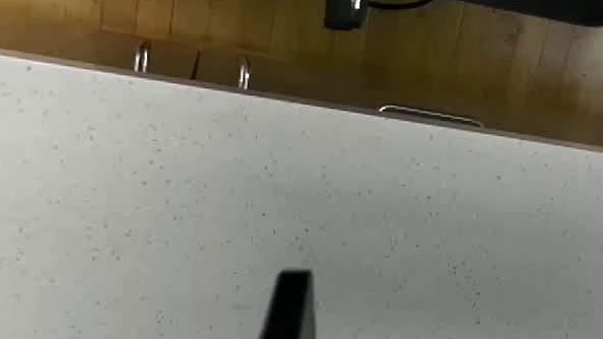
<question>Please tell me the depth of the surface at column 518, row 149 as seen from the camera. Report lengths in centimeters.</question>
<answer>Roughly 56.7 centimeters.</answer>
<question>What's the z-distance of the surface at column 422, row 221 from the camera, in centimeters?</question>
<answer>Around 57.1 centimeters.</answer>
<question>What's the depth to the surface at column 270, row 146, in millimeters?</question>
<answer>It's 545 millimeters away.</answer>
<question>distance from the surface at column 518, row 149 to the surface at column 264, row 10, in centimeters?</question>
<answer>Estimated: 86.4 centimeters.</answer>
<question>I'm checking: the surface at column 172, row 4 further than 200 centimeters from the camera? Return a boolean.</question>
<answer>False</answer>
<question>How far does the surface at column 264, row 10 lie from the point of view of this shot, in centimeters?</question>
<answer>Around 135.5 centimeters.</answer>
